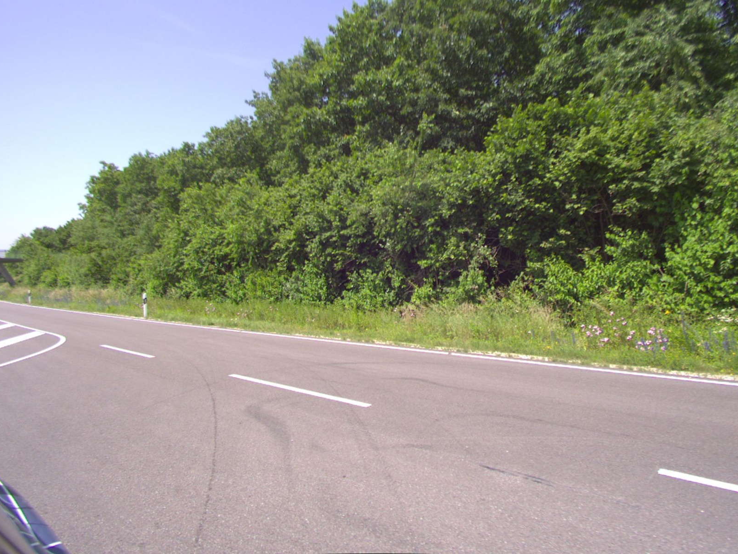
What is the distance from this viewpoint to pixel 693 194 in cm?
1110

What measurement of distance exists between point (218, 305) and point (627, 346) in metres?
17.1

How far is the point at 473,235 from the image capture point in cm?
1503

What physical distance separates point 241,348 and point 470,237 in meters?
8.21

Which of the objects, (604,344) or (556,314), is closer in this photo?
(604,344)

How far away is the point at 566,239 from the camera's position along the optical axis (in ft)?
42.9

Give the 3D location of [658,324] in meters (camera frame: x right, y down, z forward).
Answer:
(5.72, 0.92, 8.95)

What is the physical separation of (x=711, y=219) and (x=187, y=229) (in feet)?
80.5

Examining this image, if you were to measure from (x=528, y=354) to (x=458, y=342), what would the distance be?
1.89 meters

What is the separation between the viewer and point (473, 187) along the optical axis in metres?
13.6

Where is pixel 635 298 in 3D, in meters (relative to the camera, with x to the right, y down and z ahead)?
(6.65, 0.51, 11.34)

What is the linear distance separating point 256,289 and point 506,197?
13315mm

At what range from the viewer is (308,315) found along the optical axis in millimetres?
16853

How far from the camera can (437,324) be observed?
12606 mm

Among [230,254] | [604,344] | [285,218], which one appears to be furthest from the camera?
[230,254]

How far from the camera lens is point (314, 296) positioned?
64.7 ft

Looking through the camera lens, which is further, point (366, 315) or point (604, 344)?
point (366, 315)

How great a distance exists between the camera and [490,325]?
1159 centimetres

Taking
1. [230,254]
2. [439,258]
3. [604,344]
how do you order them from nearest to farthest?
[604,344]
[439,258]
[230,254]

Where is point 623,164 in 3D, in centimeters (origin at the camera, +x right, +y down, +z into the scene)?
(623, -266, 1109)

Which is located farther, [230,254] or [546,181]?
[230,254]

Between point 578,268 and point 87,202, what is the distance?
236ft

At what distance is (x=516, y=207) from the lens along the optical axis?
13.1 m
